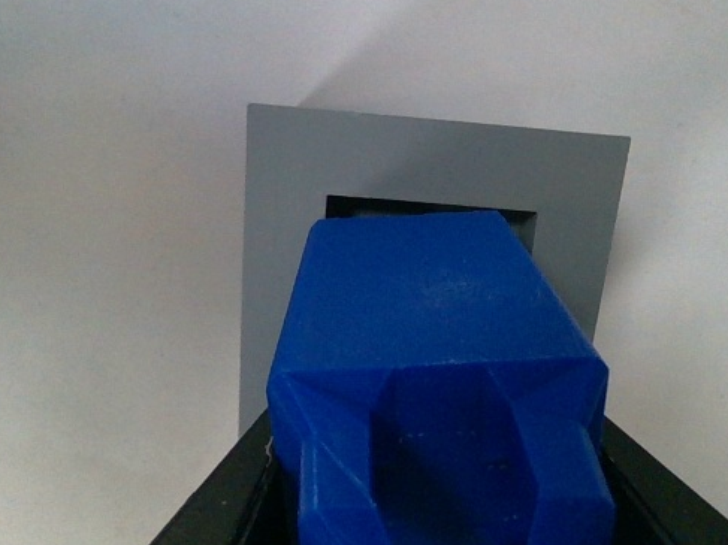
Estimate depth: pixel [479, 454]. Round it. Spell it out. seven centimetres
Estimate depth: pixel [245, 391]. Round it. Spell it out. fifteen centimetres
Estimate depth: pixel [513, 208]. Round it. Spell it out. fourteen centimetres
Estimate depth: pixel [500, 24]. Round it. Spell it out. twenty-one centimetres
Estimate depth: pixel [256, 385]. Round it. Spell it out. fifteen centimetres
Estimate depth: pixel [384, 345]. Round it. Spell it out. eight centimetres
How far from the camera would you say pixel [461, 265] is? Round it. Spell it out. ten centimetres
